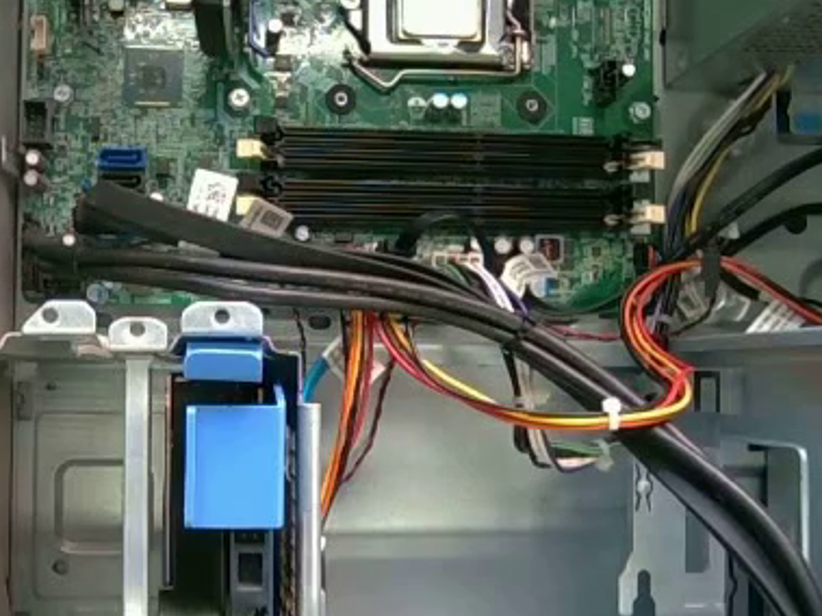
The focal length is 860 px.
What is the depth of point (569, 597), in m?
0.348
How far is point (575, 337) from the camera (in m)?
0.336
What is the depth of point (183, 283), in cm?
25.7
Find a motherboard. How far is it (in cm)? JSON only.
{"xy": [341, 33], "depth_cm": 33.2}
